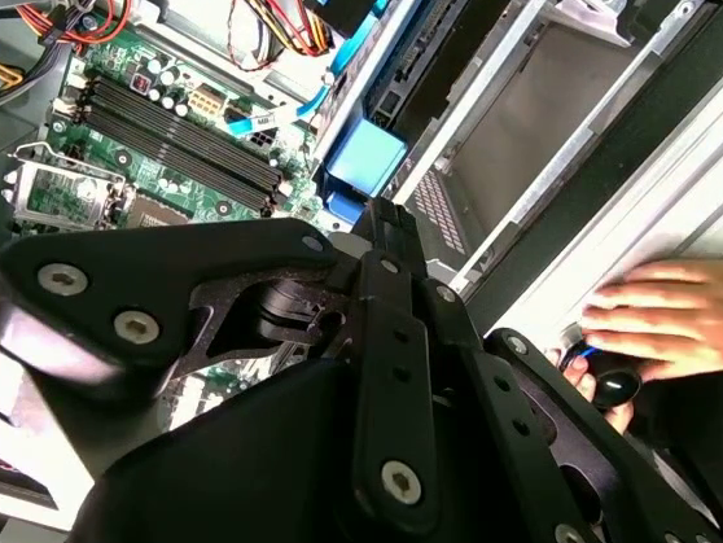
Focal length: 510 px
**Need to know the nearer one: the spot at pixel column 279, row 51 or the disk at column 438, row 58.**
the disk at column 438, row 58

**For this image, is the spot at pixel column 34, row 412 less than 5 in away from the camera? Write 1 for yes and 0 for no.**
1

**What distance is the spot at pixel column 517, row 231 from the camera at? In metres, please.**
0.211 m

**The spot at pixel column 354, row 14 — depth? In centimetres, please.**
13.1 cm

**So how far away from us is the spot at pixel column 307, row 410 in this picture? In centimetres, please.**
7.9 cm

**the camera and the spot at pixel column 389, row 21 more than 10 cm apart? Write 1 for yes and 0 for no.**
1

